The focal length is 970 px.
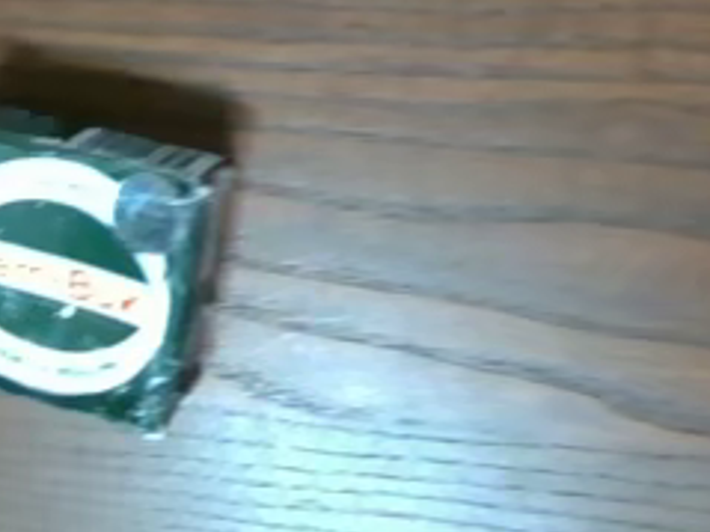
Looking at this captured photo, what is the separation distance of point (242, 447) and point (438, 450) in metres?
0.049

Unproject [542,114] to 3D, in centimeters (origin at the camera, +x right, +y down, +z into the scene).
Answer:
(4.0, -3.3, 20.7)

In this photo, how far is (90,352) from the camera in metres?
0.214

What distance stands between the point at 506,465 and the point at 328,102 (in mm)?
95

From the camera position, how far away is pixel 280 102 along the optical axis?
215 millimetres

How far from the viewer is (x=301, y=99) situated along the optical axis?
21.4 centimetres

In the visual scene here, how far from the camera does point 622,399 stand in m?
0.224

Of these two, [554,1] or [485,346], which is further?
[485,346]

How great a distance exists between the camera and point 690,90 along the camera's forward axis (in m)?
0.201

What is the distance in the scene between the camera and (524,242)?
8.51 inches

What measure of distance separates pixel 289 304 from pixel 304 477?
45mm

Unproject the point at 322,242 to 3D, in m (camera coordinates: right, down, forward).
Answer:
(-0.008, -0.006, 0.224)

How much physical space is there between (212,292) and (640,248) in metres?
0.098

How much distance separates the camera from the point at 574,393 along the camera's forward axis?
0.225 m

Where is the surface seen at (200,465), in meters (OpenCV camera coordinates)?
(-0.040, 0.050, 0.247)

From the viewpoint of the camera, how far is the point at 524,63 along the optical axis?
20.5cm

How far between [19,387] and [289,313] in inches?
2.55

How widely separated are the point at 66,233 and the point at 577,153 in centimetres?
11.2

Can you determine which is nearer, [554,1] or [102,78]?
[554,1]

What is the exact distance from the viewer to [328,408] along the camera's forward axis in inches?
9.30

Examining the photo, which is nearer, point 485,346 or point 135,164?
point 135,164
